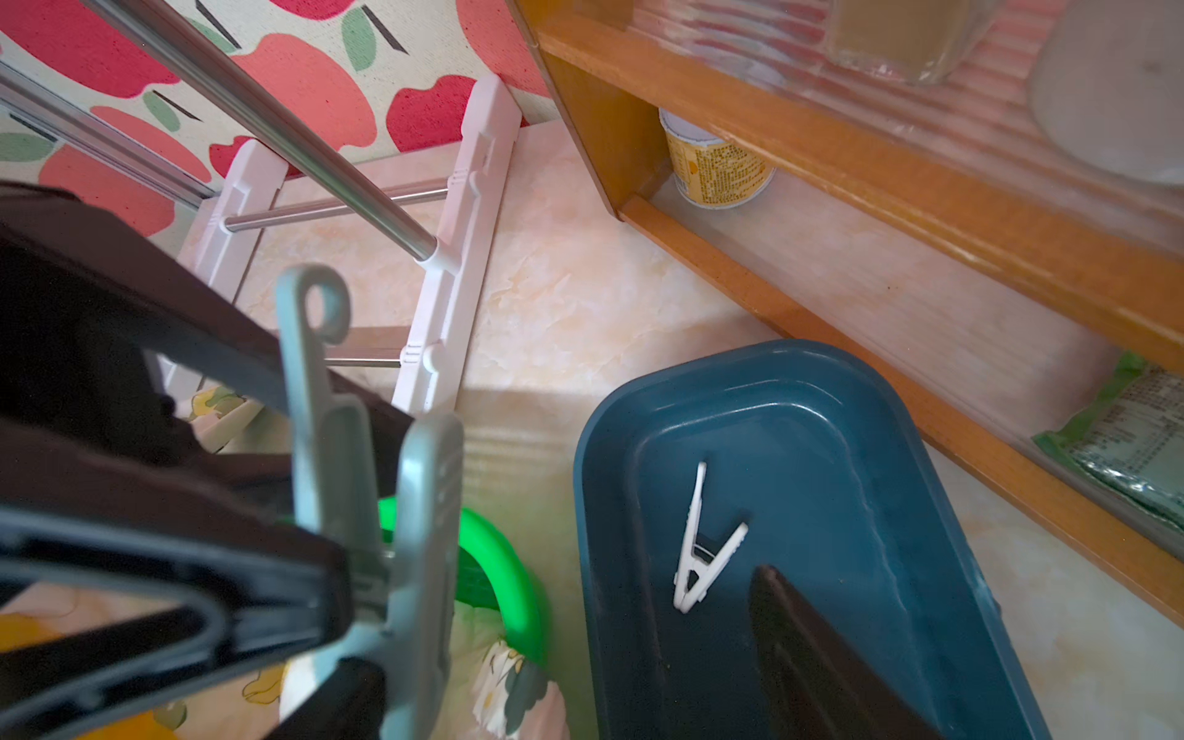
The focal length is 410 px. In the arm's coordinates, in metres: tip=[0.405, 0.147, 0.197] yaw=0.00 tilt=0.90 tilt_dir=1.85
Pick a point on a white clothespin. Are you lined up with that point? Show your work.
White clothespin: at (698, 544)
Going straight down, the gripper lands at: (692, 561)
Offset right in the picture ≈ 0.003 m
Offset up in the picture ≈ 0.009 m
Picture right, in the arm's axes = (cos(yaw), sin(yaw)) = (cos(0.00), sin(0.00)) = (1.000, 0.000)
Picture up, in the arm's axes = (-sin(yaw), cos(yaw)) = (0.000, 1.000)
Move = offset right * picture right + offset up * picture up = 0.003 * (1.000, 0.000) + 0.009 * (0.000, 1.000) = (0.003, 0.009) m
Target = tip + move = (0.405, 0.147) + (0.003, 0.009) = (0.408, 0.156) m
Length of the move = sqrt(0.003^2 + 0.009^2) = 0.009 m
Lined up (within 0.02 m)? 0.009 < 0.02, so yes
